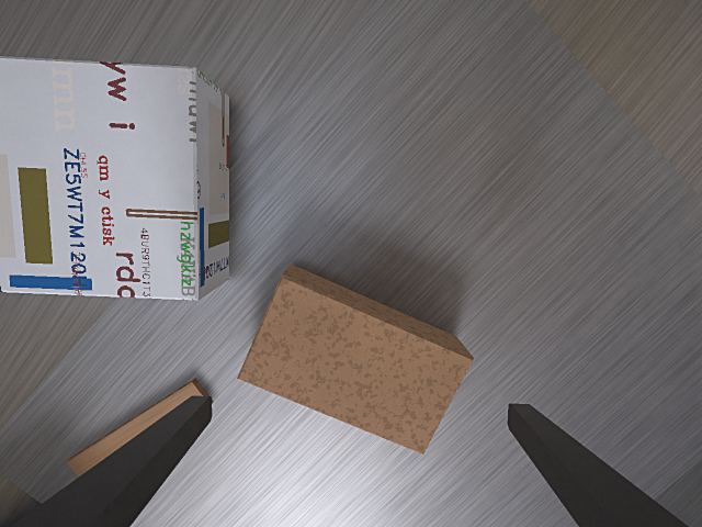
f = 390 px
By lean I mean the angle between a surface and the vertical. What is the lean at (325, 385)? 90 deg.
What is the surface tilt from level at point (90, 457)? 0 deg.
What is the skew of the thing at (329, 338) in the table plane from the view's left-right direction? 24 deg.
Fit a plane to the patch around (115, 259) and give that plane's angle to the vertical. 90 deg.
